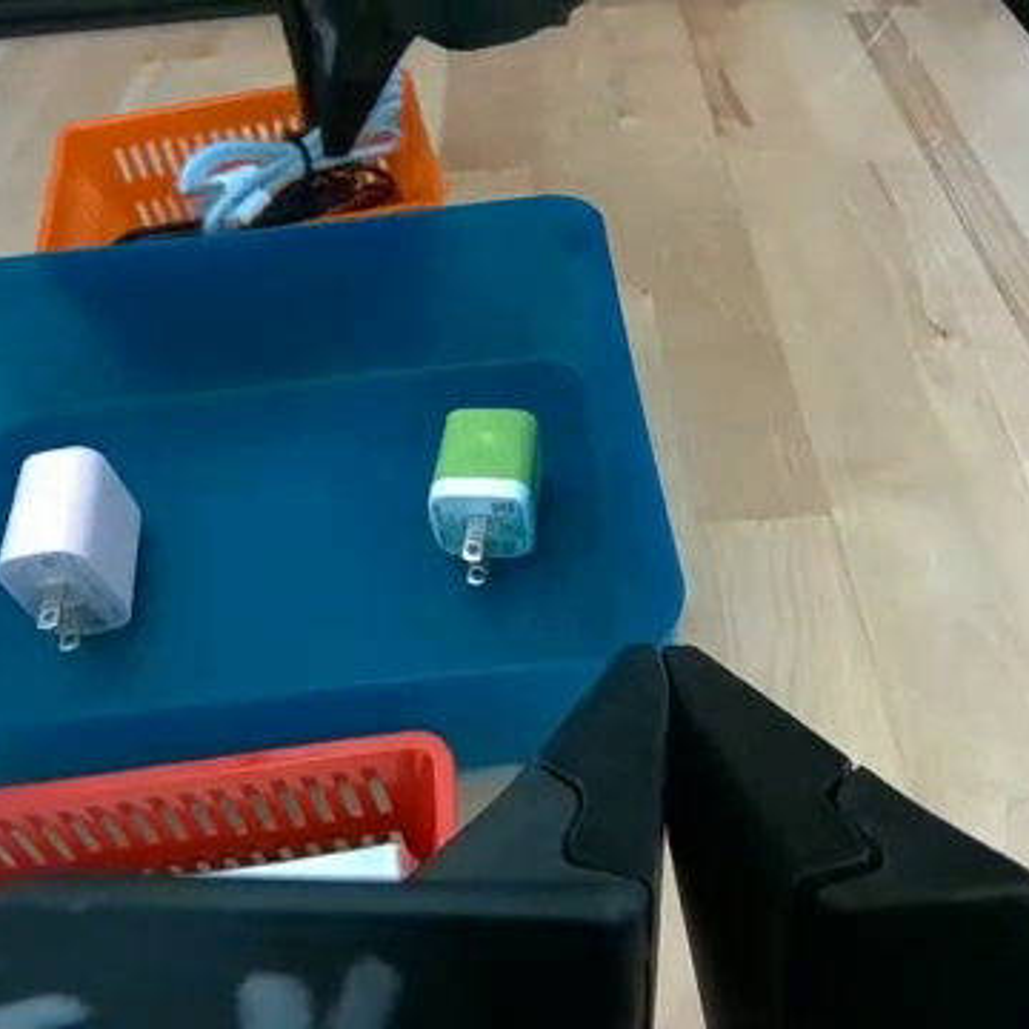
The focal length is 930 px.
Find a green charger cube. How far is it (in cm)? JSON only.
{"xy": [490, 461], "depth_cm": 29.1}
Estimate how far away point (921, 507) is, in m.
0.312
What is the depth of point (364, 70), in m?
0.348
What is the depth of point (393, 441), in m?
0.346
